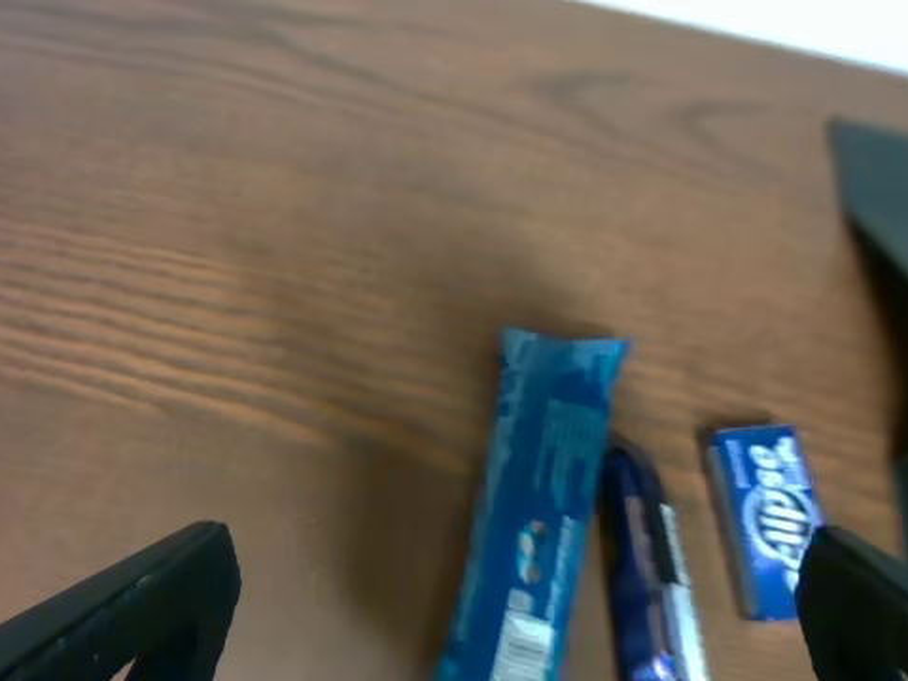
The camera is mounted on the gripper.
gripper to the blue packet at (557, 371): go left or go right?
Right.

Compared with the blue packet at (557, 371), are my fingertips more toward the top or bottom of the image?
Bottom.

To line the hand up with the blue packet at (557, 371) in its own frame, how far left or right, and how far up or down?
Right: 0.018 m / down: 0.050 m.

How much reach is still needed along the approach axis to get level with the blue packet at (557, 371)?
Roughly 0.150 m.

